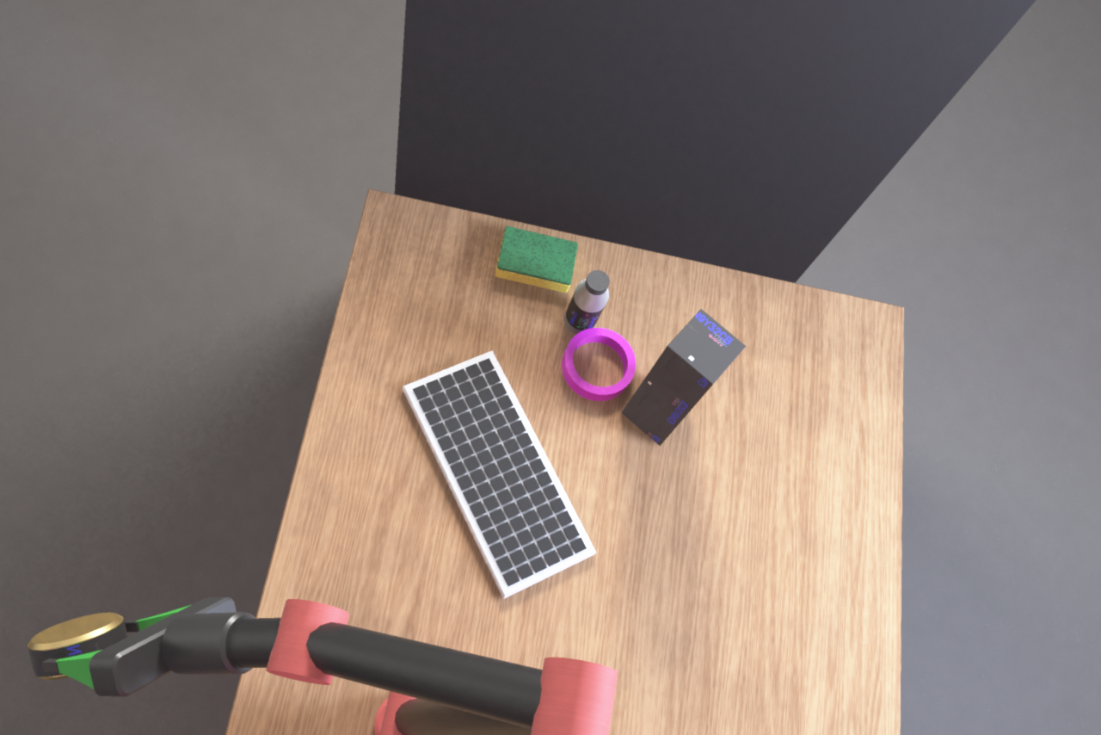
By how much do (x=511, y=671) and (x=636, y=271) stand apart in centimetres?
82.8

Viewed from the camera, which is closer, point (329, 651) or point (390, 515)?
point (329, 651)

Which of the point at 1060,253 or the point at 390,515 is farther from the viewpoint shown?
the point at 1060,253

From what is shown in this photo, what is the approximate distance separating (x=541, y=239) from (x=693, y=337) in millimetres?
334

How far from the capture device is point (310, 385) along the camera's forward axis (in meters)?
2.143

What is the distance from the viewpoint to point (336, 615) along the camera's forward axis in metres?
0.852

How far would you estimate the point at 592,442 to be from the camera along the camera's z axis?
1361mm

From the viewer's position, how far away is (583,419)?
1.371 meters

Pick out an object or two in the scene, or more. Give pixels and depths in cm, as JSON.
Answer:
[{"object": "bottle", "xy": [587, 302], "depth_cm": 133.5}]

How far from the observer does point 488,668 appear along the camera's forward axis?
0.750 meters

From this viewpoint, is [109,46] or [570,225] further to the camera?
[109,46]

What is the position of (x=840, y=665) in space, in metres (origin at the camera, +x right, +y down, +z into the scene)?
(0.369, 0.379, 1.303)

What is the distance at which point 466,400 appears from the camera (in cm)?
133.5

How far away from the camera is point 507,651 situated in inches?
48.77

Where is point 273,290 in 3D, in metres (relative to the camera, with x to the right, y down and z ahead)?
(-0.598, -0.166, 2.209)

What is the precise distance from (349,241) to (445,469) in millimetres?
1114

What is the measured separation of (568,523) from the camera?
1.298m

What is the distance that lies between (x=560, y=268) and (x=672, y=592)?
1.513ft
